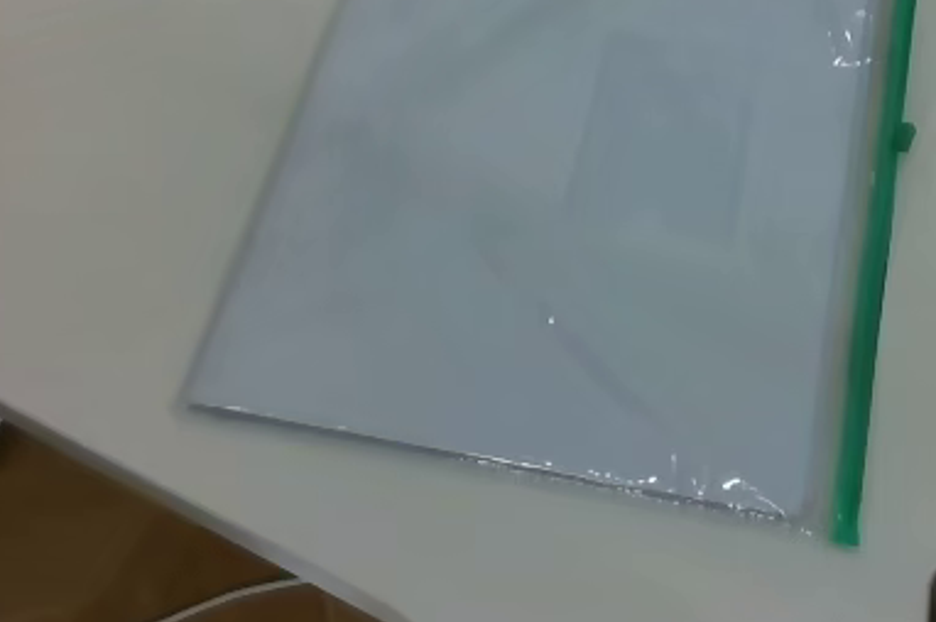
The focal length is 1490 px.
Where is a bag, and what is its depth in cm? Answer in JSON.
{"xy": [586, 177], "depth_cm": 57.6}
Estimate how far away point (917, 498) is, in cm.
50.5
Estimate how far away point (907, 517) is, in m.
0.502
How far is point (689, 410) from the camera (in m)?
0.524
